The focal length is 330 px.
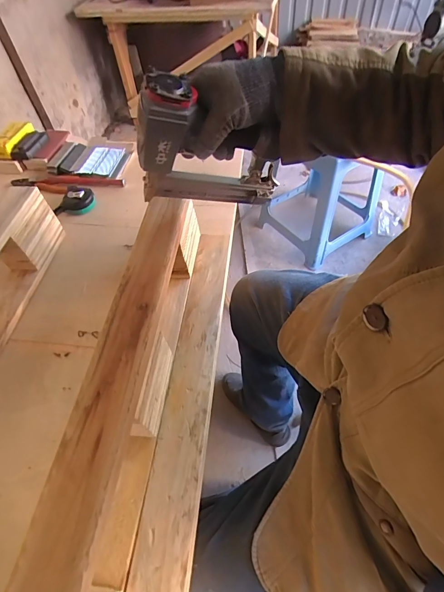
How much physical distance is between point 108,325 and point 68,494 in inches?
7.20

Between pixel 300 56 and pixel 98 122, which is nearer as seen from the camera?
pixel 300 56

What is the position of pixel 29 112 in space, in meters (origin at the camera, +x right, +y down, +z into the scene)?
(-0.738, -0.701, 1.266)

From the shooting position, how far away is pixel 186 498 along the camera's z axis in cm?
38.8

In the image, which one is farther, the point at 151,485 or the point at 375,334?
the point at 151,485

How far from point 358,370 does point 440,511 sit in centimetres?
10.3

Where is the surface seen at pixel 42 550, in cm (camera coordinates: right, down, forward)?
(-15.1, 21.5, 27.9)

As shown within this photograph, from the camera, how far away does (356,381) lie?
0.276 m

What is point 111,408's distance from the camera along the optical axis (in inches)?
13.61

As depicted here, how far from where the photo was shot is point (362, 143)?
0.409 meters

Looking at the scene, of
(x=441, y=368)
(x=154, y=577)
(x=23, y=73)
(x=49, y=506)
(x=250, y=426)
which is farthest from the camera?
(x=23, y=73)

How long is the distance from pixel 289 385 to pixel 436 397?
2.235ft

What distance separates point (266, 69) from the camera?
36.5 cm

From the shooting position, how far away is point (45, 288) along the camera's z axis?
613mm

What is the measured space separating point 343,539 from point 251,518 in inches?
5.60

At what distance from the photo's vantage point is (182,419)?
43.3cm

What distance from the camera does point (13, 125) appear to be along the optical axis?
81.0cm

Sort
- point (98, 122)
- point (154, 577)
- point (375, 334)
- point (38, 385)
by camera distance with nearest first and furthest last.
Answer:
point (375, 334)
point (154, 577)
point (38, 385)
point (98, 122)

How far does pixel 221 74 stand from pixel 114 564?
0.556 metres

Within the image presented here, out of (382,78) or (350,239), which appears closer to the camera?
(382,78)

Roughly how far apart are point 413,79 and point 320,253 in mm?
944

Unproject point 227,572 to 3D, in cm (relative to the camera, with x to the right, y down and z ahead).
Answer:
(0.7, 35.1, 41.9)

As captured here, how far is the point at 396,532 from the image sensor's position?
1.043 ft
